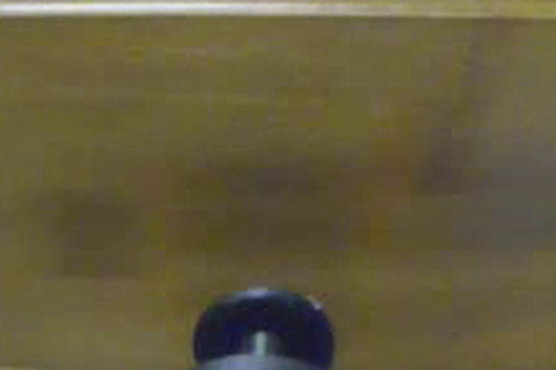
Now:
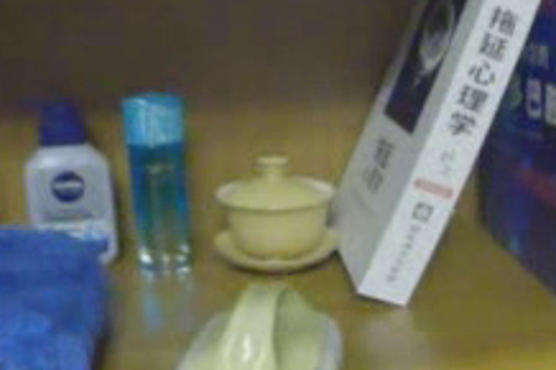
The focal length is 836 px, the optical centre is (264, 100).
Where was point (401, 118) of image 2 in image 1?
out of view
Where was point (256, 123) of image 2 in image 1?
out of view
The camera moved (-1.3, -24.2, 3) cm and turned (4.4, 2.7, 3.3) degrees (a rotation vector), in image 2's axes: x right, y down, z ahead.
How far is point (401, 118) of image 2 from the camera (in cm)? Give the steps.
Same point in image 1: out of view, so can't triangulate
Depth by eye ≈ 55.6 cm
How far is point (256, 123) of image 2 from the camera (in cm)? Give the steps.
Same point in image 1: out of view, so can't triangulate
Depth by eye ≈ 65.1 cm
